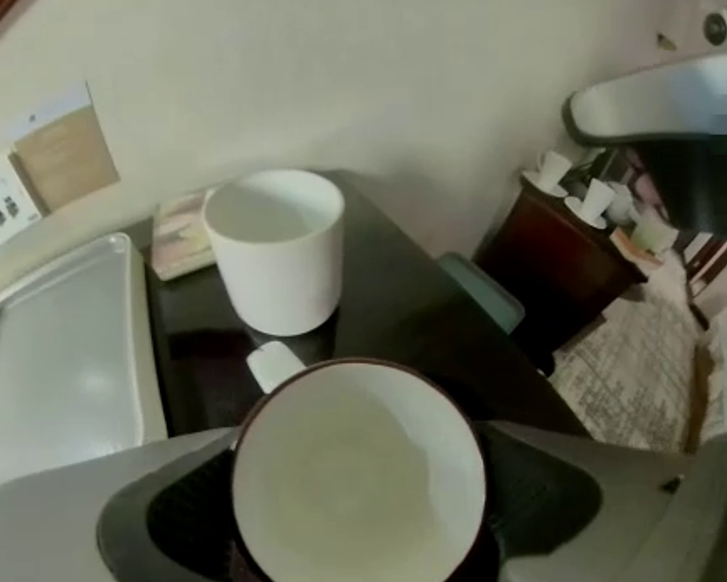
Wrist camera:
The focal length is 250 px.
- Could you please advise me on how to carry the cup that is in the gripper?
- Please keep it upright and move it slowly, in case there is liquid inside.
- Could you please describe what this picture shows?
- A gripper holds a white cup with a dark rim above a dark tabletop, where a larger white container stands near a pale tray, with more cups on a wooden cabinet in the background.
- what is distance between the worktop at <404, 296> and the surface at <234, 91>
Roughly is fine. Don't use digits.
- Thirty centimetres.
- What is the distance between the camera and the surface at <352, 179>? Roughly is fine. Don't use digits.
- Forty-two centimetres.
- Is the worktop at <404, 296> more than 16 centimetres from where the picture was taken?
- Yes.
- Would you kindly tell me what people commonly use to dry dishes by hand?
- A tea towel.
